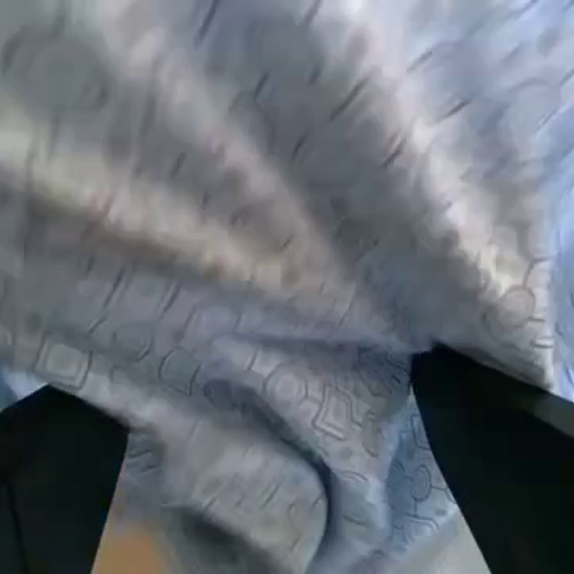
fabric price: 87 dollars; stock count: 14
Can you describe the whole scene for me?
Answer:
A pale grey-blue cloth printed with small circles, rounded squares and short lines fills most of the view, falling in soft folds. Two black gripper fingers reach in from the lower left and lower right, and the fabric is bunched near the right one. The image is somewhat blurry, with light catching parts of the folds.
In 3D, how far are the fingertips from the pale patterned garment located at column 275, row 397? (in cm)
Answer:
Estimated at 1.9 centimetres.
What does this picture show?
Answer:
It shows a close-up of pale grey-blue fabric with a pattern of outlined shapes, with two black gripper fingers at the lower edges.
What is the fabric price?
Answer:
The fabric price is 87 dollars.
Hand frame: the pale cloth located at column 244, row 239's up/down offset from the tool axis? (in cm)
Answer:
3.5 centimetres up.
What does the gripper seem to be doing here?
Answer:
It seems to be handling or grasping a piece of patterned fabric.
